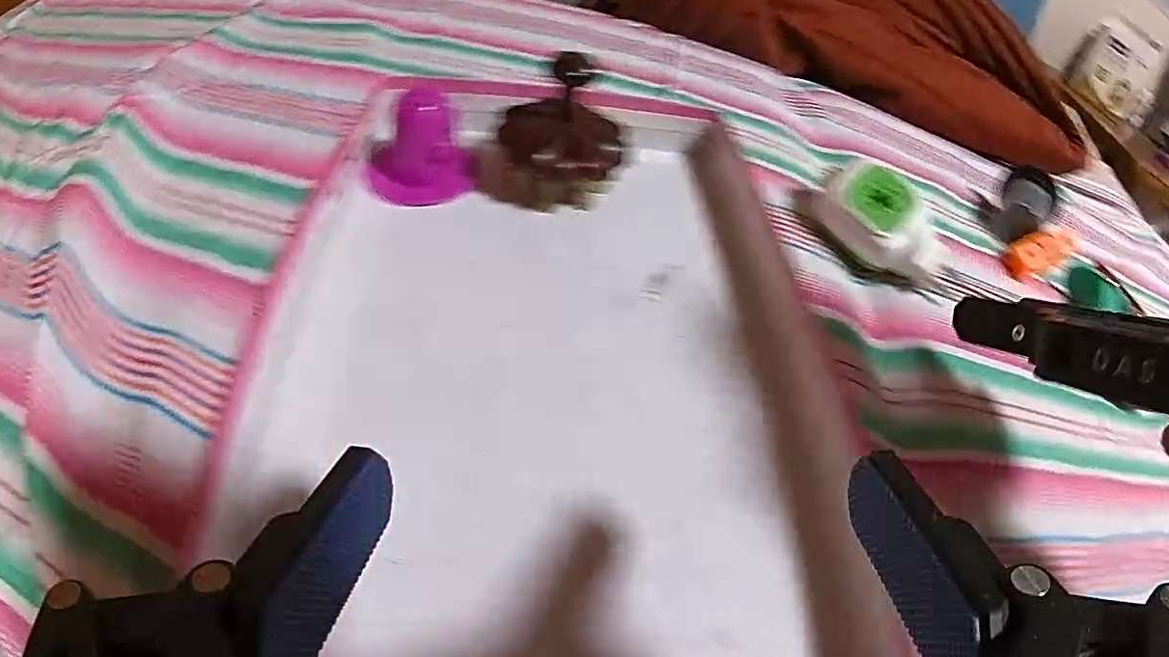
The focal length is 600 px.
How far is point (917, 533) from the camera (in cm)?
8.1
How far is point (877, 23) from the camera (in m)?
0.570
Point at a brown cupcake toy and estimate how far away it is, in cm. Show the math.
Pixel: (562, 153)
Opposite edges: (556, 56), (564, 205)
Size in the image = sqrt((564 - 556)^2 + (205 - 56)^2) = 149 px
Actual size: about 6.8 cm
Distance from the camera = focal length * actual size / size in the image = 600 * 6.8 / 149 = 27.4 cm
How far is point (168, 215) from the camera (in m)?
0.221
